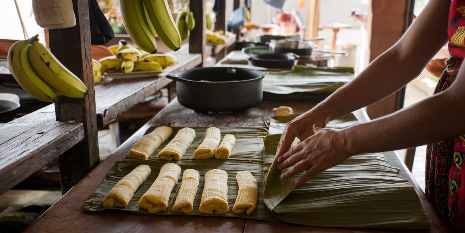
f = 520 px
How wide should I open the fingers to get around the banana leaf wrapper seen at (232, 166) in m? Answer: 0.24 metres
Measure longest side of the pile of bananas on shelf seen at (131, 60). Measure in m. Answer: 0.34 metres
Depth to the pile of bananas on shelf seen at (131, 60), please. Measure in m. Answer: 2.09 metres
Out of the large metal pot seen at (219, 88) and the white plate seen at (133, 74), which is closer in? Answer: The large metal pot
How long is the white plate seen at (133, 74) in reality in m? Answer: 0.24 metres
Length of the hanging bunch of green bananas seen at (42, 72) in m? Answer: 0.20 metres
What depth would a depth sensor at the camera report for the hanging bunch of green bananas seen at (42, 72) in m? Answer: 1.20 metres
